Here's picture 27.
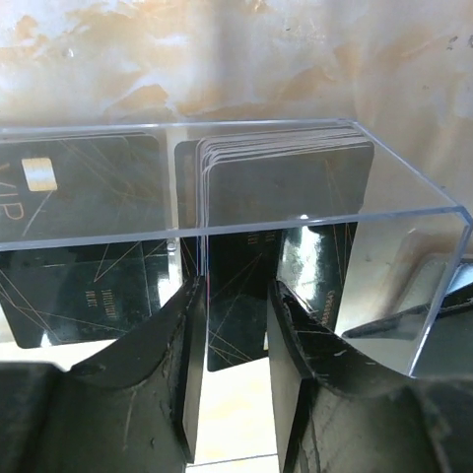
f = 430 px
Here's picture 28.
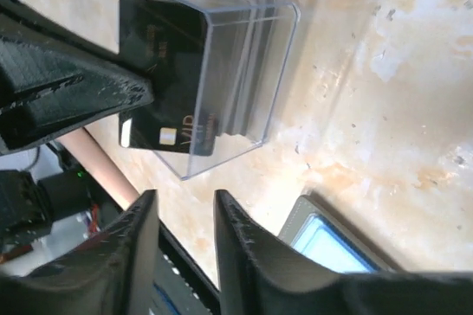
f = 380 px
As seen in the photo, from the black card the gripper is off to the right.
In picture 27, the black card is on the left.
